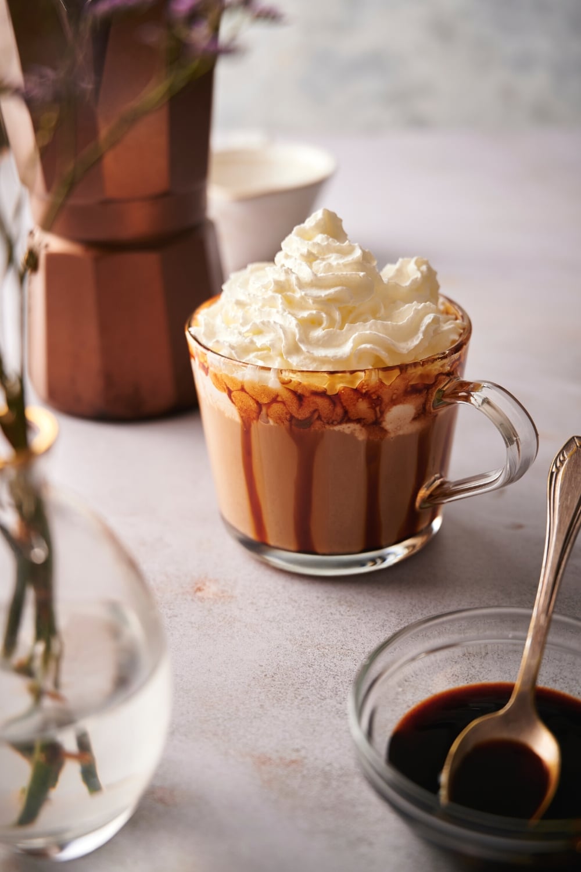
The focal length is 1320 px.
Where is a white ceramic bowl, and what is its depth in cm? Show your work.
Pixel: (262, 197)
Endpoints: (221, 251), (307, 145)
Span in the image = sqrt((307 - 221)^2 + (251 - 145)^2) = 136 px
Real span: about 6.6 cm
Depth = focal length * real span / span in the image = 1320 * 6.6 / 136 = 64.1 cm
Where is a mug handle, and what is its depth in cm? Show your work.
Pixel: (506, 427)
Endpoints: (459, 499), (506, 390)
Span in the image = sqrt((506 - 459)^2 + (499 - 390)^2) = 119 px
Real span: about 3.7 cm
Depth = focal length * real span / span in the image = 1320 * 3.7 / 119 = 41.0 cm
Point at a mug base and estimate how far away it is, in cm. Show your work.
Pixel: (335, 560)
Endpoints: (241, 544), (436, 532)
Span in the image = sqrt((436 - 241)^2 + (544 - 532)^2) = 195 px
Real span: about 6.4 cm
Depth = focal length * real span / span in the image = 1320 * 6.4 / 195 = 43.3 cm
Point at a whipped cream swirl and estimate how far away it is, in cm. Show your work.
Pixel: (328, 306)
Endpoints: (198, 314), (454, 317)
Span in the image = sqrt((454 - 198)^2 + (317 - 314)^2) = 256 px
Real span: about 8.0 cm
Depth = focal length * real span / span in the image = 1320 * 8.0 / 256 = 41.2 cm
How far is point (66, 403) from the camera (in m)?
0.540
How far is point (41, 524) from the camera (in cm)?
31.5
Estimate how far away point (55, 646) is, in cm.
31.8
